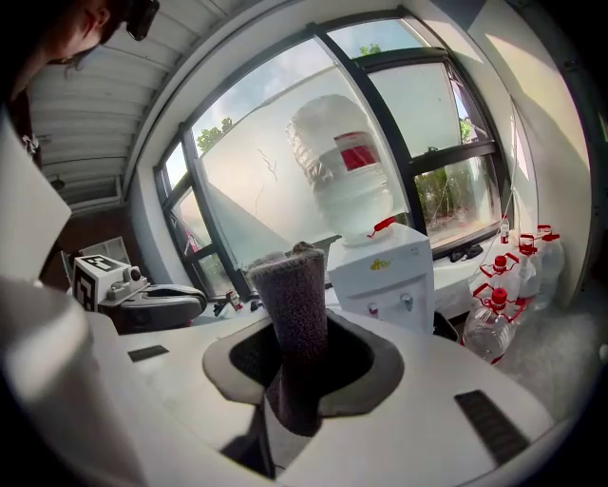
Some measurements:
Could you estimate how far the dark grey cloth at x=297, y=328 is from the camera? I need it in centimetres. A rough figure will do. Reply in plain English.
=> The depth of the dark grey cloth at x=297, y=328 is 7 centimetres.
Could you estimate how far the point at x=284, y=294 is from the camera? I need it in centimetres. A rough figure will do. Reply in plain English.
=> The depth of the point at x=284, y=294 is 7 centimetres.
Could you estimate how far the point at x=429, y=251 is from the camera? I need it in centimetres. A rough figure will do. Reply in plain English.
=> The depth of the point at x=429, y=251 is 32 centimetres.
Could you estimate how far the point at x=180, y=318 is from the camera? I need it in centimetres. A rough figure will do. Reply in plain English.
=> The depth of the point at x=180, y=318 is 13 centimetres.
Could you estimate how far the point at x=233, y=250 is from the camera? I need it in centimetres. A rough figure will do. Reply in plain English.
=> The depth of the point at x=233, y=250 is 144 centimetres.
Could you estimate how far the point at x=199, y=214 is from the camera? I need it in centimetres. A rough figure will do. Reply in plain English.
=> The depth of the point at x=199, y=214 is 151 centimetres.
